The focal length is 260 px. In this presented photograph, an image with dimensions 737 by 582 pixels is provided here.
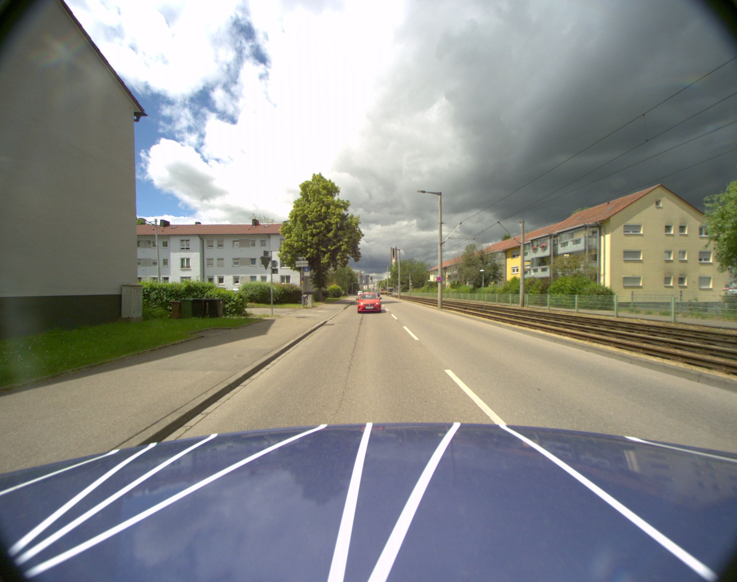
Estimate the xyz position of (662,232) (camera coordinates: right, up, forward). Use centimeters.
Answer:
(2946, 622, 2604)

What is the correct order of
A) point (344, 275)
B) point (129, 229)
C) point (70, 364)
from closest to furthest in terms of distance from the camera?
point (70, 364) < point (129, 229) < point (344, 275)

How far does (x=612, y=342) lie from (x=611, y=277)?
24.0 metres

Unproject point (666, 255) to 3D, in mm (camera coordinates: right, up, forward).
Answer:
(30189, 3884, 26358)

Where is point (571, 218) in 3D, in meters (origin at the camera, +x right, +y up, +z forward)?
(27.15, 10.23, 34.92)

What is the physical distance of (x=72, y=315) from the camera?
881cm

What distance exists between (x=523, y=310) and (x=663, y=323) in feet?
30.0

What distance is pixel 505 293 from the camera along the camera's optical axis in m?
28.5

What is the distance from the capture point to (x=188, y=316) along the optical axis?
39.9ft

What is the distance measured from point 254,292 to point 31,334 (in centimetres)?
1418

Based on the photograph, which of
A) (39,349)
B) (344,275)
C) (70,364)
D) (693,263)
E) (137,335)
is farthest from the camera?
(344,275)

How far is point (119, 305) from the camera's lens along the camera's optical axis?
10.4 meters

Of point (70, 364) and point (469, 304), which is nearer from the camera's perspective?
point (70, 364)

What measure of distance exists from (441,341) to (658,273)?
32.4m

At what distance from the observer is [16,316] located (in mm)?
7447

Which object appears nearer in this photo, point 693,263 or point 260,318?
point 260,318

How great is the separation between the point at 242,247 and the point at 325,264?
587 inches

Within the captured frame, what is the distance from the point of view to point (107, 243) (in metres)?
9.98

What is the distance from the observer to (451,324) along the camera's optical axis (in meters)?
12.1

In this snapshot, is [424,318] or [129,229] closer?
[129,229]

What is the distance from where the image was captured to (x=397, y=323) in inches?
506

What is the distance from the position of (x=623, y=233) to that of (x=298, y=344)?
33453 millimetres

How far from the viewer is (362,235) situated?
32.8 m
